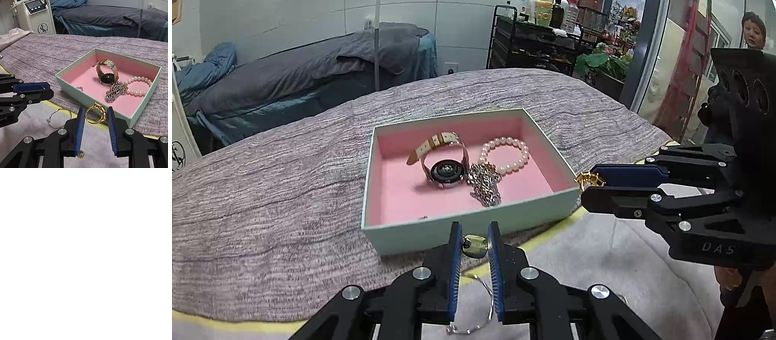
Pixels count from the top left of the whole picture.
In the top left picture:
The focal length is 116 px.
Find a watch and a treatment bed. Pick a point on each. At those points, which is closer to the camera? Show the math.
Watch: pixel (108, 77), depth ≈ 28.4 cm
Treatment bed: pixel (116, 19), depth ≈ 82.2 cm
Depths: 28.4 < 82.2
Closer: watch
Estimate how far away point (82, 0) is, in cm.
173.0
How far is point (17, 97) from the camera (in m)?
0.119
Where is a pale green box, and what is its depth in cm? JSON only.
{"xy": [59, 79], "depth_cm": 24.8}
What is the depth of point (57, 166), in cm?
4.5
